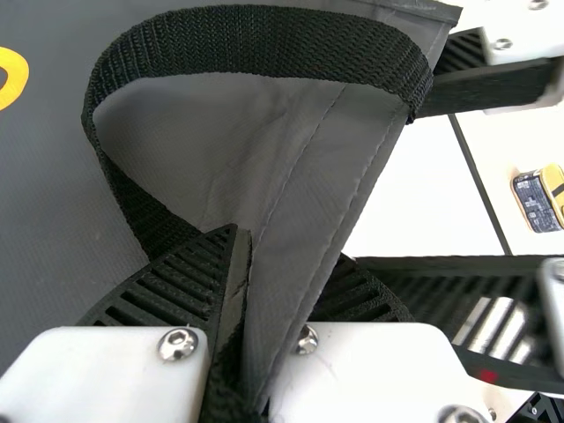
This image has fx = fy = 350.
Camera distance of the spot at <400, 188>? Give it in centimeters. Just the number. 41.8
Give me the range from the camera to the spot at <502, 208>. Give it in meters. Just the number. 0.486
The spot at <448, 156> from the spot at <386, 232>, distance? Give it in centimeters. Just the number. 16.3
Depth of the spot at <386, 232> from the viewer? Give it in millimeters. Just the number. 394
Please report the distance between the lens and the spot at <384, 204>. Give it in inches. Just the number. 15.8
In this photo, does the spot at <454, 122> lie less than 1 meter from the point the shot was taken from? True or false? True.
